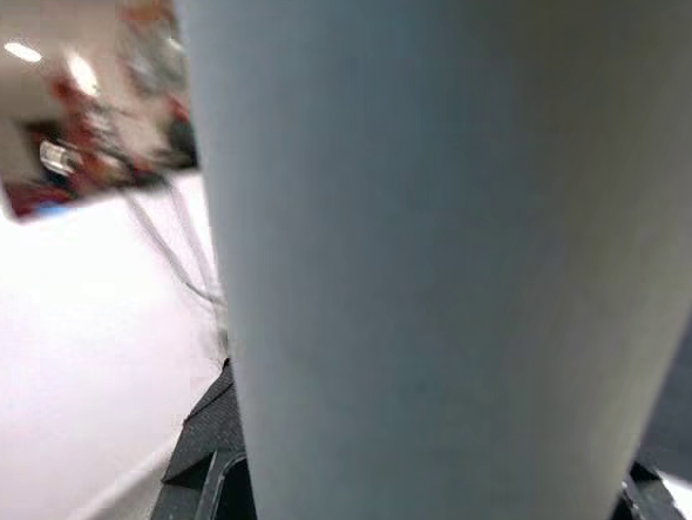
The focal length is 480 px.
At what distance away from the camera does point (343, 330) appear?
4.6 cm

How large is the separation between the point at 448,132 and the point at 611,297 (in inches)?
0.85

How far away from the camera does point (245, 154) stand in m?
0.044

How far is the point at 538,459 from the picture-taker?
1.99 inches

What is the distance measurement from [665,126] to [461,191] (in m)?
0.018

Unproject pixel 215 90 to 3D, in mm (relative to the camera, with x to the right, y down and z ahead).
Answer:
(-12, -15, 43)

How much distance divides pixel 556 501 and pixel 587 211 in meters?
0.035

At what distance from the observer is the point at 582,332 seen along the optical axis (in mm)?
44

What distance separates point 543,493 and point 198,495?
0.141 ft

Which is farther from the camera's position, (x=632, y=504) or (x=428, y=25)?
(x=632, y=504)

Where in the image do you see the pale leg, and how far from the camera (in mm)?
[433, 264], 41 mm

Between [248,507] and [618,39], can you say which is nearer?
[618,39]

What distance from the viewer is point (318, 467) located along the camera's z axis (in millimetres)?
55

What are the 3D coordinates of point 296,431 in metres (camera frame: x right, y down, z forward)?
(-0.006, 0.020, 0.054)

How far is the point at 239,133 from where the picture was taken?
4.3 centimetres

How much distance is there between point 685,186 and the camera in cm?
4.2

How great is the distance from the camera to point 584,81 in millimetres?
37

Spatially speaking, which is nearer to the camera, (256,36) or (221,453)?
(256,36)
